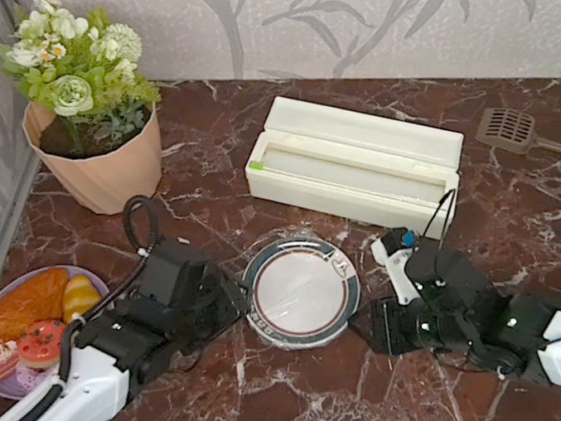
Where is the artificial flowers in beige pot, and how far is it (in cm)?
(90, 117), 92.8 cm
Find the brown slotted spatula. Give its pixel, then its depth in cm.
(510, 128), 112.7 cm
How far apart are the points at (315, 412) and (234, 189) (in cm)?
40.1
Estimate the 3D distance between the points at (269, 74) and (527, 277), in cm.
62.6
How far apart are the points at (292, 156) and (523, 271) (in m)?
0.418
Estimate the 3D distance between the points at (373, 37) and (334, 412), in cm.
68.5
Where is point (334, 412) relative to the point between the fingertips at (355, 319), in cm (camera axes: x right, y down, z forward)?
-2.7, 13.2, 1.7
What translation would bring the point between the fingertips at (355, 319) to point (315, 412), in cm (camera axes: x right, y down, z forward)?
-5.3, 13.2, 1.7
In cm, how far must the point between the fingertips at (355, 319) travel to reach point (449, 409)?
18.6
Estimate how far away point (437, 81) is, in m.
1.248
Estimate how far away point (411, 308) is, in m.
0.722
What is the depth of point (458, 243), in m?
1.004
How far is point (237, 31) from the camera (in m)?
1.183
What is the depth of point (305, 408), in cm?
84.0
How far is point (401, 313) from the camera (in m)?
0.730
